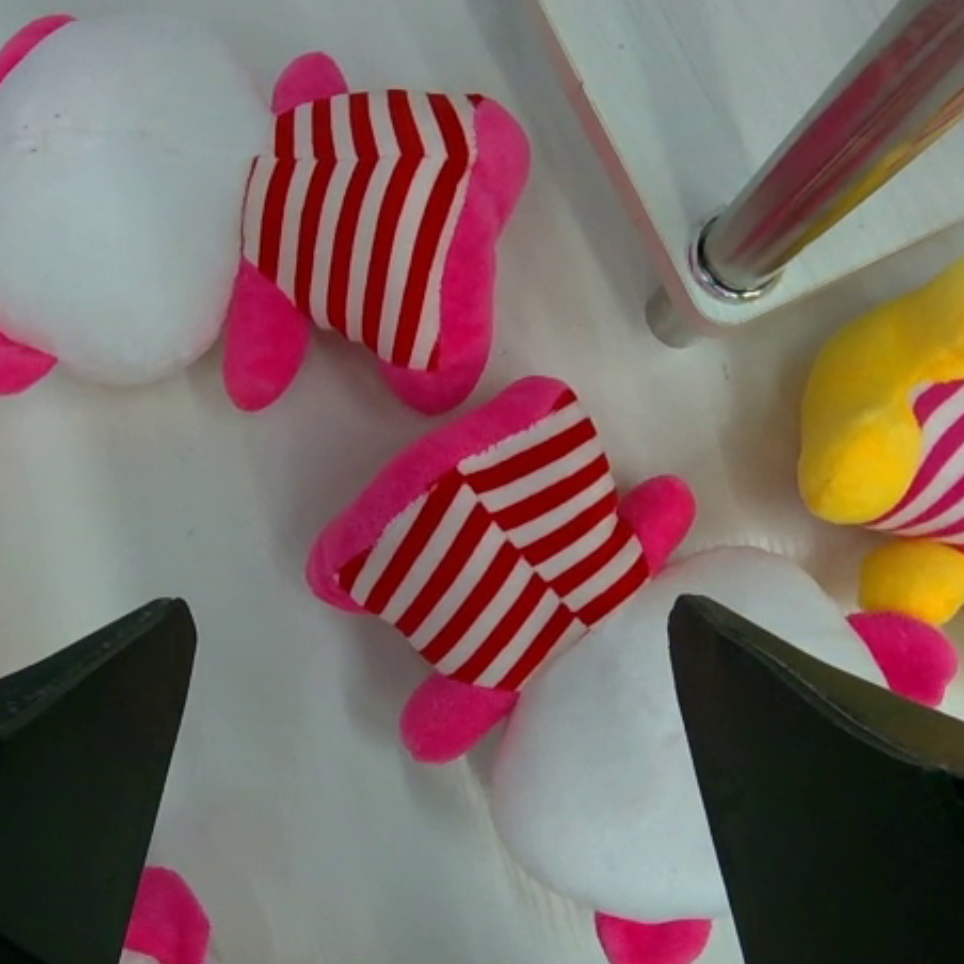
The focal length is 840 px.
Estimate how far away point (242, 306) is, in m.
0.27
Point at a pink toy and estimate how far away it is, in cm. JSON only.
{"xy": [365, 203], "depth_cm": 24.4}
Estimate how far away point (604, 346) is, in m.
0.32
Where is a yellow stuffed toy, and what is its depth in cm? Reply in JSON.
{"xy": [950, 399], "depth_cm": 25.7}
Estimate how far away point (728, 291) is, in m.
0.26
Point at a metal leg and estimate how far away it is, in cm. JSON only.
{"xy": [939, 54], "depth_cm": 14.7}
